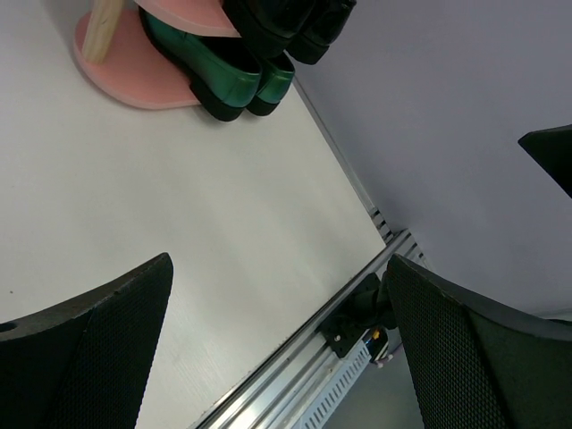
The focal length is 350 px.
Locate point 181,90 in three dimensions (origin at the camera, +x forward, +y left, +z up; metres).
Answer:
(0.581, 0.175, 0.209)

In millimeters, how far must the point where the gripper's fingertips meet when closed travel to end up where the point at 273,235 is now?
469

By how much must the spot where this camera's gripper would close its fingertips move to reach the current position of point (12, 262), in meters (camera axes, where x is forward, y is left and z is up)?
(0.233, 0.298, -0.032)

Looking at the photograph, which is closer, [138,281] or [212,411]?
[138,281]

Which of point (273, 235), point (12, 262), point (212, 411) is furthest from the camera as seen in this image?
point (273, 235)

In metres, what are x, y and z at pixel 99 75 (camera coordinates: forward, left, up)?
(0.499, 0.269, 0.203)

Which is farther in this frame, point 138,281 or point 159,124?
point 159,124

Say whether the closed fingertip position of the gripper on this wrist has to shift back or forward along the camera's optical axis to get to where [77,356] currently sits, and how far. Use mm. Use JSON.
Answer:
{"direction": "back", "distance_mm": 70}

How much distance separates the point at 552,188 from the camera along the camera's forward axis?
2.185 feet

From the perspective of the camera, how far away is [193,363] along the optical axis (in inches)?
18.08

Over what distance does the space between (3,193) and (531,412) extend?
50.4 cm

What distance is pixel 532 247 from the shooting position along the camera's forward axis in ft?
2.386

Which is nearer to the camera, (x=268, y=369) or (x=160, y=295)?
(x=160, y=295)

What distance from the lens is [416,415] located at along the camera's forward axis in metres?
0.670

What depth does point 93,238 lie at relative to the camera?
0.439 metres

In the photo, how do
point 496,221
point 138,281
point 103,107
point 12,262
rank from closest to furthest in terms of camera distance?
1. point 138,281
2. point 12,262
3. point 103,107
4. point 496,221

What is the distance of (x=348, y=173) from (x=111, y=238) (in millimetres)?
580

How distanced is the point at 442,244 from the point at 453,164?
20.2cm

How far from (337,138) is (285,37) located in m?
0.483

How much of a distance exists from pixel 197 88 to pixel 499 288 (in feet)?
2.550

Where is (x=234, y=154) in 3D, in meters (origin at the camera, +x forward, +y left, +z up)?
(0.633, 0.094, 0.112)

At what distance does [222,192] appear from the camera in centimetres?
58.5

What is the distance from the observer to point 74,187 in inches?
17.64

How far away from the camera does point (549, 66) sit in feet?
1.976

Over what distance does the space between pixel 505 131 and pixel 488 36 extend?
0.593 feet

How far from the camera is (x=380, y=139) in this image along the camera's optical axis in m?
0.846

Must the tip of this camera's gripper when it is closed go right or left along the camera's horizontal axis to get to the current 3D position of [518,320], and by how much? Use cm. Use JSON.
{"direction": "right", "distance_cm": 5.5}
